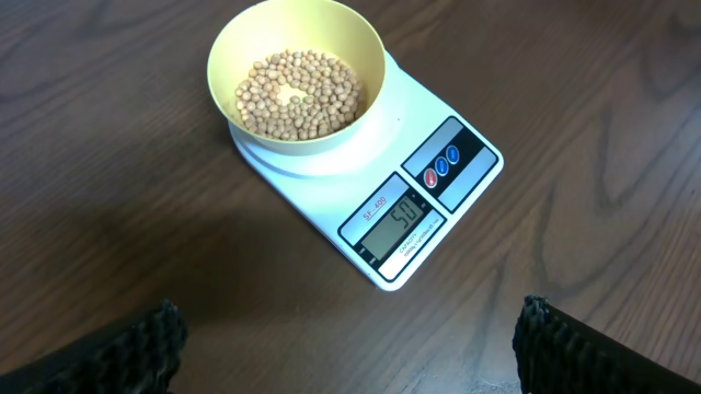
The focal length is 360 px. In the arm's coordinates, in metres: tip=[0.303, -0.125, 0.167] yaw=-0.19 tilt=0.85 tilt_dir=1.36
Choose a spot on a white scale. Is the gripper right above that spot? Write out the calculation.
White scale: at (386, 190)
Where the gripper would land: (344, 335)
Gap right in the picture ≈ 0.030 m
Gap up in the picture ≈ 0.104 m
Picture right, in the arm's axes = (cos(yaw), sin(yaw)) = (cos(-0.19), sin(-0.19)) = (0.982, -0.189)
Picture up, in the arm's axes = (-sin(yaw), cos(yaw)) = (0.189, 0.982)
Move = gap right × picture right + gap up × picture up = 0.030 × (0.982, -0.189) + 0.104 × (0.189, 0.982) = (0.049, 0.096) m
Target = tip + move = (0.303, -0.125) + (0.049, 0.096) = (0.352, -0.029) m
Length of the move = √(0.049² + 0.096²) = 0.108 m
Lined up (within 0.02 m)? 0.108 ≥ 0.02, so no
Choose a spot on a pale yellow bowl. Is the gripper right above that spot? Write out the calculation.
Pale yellow bowl: at (280, 25)
Where the gripper would land: (344, 335)
Gap right in the picture ≈ -0.054 m
Gap up in the picture ≈ 0.221 m
Picture right, in the arm's axes = (cos(yaw), sin(yaw)) = (cos(-0.19), sin(-0.19)) = (0.982, -0.189)
Picture up, in the arm's axes = (-sin(yaw), cos(yaw)) = (0.189, 0.982)
Move = gap right × picture right + gap up × picture up = -0.054 × (0.982, -0.189) + 0.221 × (0.189, 0.982) = (-0.011, 0.227) m
Target = tip + move = (0.303, -0.125) + (-0.011, 0.227) = (0.292, 0.102) m
Length of the move = √((-0.011)² + 0.227²) = 0.227 m
Lined up (within 0.02 m)? 0.227 ≥ 0.02, so no
